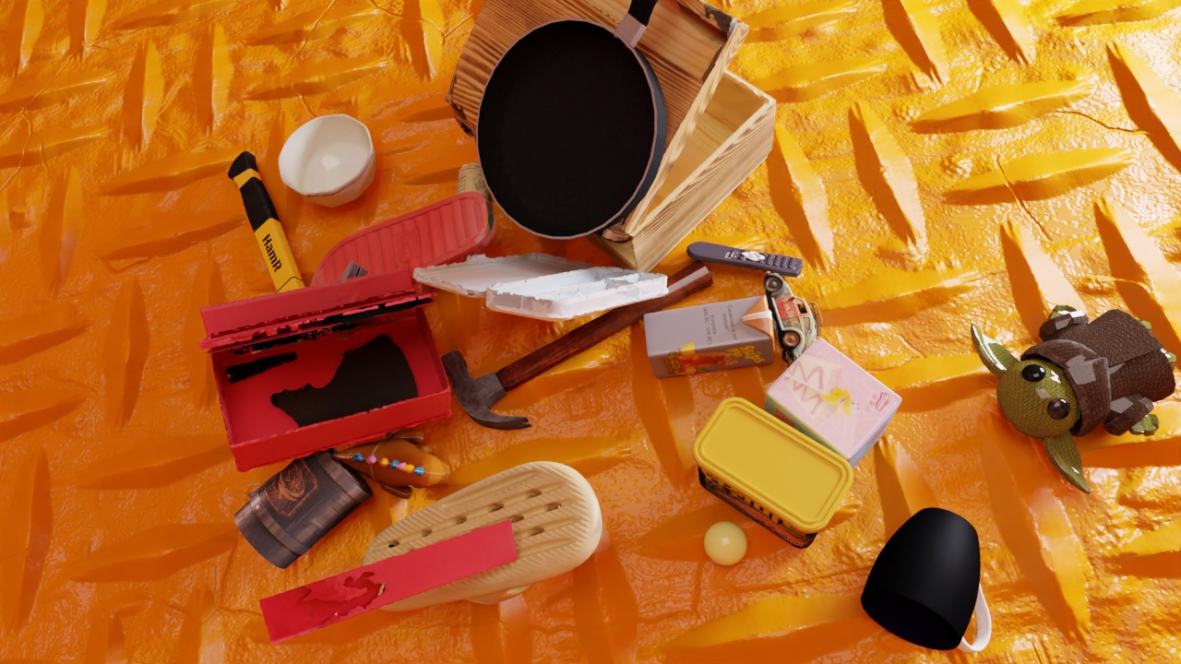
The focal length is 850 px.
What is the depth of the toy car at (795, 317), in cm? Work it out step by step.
Edges: (769, 271), (791, 364)
Actual size across the line of sight ≈ 9.7 cm
Size in the image = √((791 − 769)² + (364 − 271)²) = 96 px
Distance = focal length × actual size / size in the image = 850 × 9.7 / 96 = 85.9 cm
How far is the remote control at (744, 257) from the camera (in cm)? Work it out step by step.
Edges: (686, 248), (802, 268)
Actual size across the line of sight ≈ 12.6 cm
Size in the image = √((802 − 686)² + (268 − 248)²) = 118 px
Distance = focal length × actual size / size in the image = 850 × 12.6 / 118 = 90.8 cm
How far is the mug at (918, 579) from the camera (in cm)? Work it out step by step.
Edges: (934, 507), (934, 649)
Actual size across the line of sight ≈ 12.4 cm
Size in the image = 649 − 507 = 142 px
Distance = focal length × actual size / size in the image = 850 × 12.4 / 142 = 74.2 cm
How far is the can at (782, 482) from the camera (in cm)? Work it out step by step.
Edges: (701, 428), (835, 513)
Actual size across the line of sight ≈ 14.4 cm
Size in the image = √((835 − 701)² + (513 − 428)²) = 159 px
Distance = focal length × actual size / size in the image = 850 × 14.4 / 159 = 77.0 cm
